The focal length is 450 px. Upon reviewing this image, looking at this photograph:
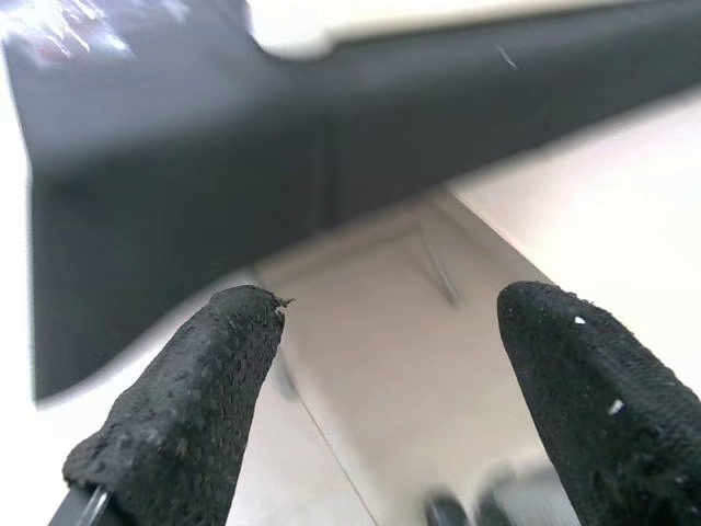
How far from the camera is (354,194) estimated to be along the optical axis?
0.316m

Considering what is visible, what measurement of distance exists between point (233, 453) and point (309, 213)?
240 millimetres

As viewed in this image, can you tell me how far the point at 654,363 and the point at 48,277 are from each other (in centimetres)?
25.3

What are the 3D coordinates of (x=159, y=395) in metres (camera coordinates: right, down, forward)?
(-0.026, 0.018, 0.061)

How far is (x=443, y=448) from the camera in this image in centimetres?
83.6

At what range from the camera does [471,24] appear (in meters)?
0.326

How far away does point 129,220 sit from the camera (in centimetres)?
23.7

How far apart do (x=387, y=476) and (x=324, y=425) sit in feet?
0.473

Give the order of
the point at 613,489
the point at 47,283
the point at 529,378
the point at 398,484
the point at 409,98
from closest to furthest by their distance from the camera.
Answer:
the point at 613,489
the point at 529,378
the point at 47,283
the point at 409,98
the point at 398,484

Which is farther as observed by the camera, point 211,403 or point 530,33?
point 530,33

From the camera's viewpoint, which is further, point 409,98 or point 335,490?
point 335,490

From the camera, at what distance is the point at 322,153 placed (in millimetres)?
282

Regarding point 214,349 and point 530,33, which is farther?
point 530,33

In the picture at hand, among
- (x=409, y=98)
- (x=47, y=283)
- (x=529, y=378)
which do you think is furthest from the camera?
(x=409, y=98)

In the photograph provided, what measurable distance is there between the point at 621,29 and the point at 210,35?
32.0 centimetres

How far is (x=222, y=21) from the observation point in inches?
11.30

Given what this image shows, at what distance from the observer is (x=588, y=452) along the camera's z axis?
6.9 cm

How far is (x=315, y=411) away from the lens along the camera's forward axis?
85.2cm

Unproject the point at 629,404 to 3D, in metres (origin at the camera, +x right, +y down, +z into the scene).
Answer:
(0.038, 0.019, 0.061)

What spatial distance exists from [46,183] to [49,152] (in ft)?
0.049

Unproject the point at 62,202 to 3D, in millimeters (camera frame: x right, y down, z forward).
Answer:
(-139, -30, 214)

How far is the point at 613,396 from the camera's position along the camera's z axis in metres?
0.064

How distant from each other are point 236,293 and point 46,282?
18.6 centimetres
